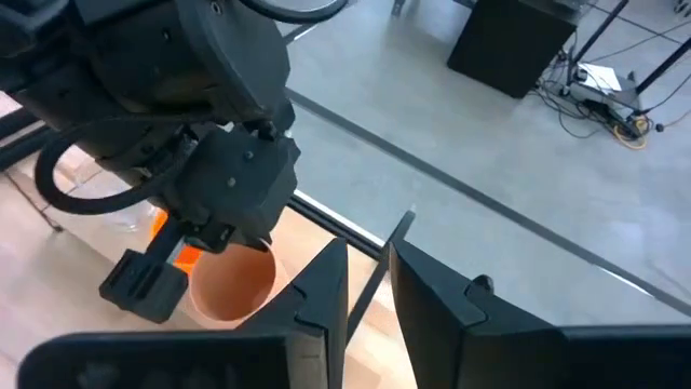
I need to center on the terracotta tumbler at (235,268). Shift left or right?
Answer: left
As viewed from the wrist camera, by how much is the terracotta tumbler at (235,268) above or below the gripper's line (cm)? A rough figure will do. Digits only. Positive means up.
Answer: -12
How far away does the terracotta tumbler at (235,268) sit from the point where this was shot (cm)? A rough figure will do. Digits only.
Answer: 32
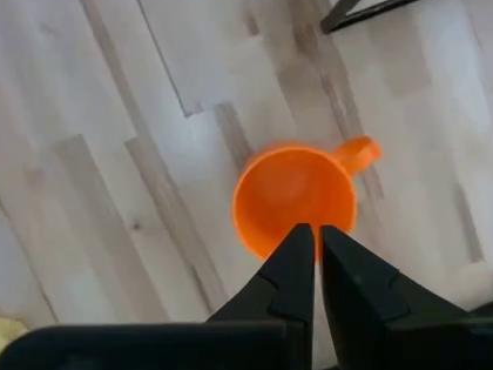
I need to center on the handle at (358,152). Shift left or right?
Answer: right
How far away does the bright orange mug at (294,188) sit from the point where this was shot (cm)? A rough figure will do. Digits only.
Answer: 35
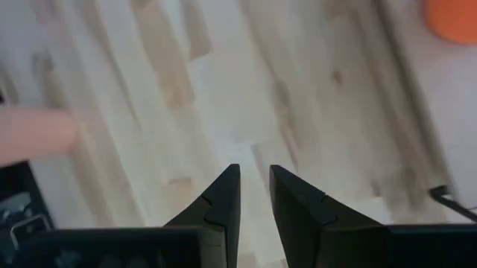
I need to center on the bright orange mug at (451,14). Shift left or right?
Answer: right
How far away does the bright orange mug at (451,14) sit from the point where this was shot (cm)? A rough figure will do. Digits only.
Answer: 20
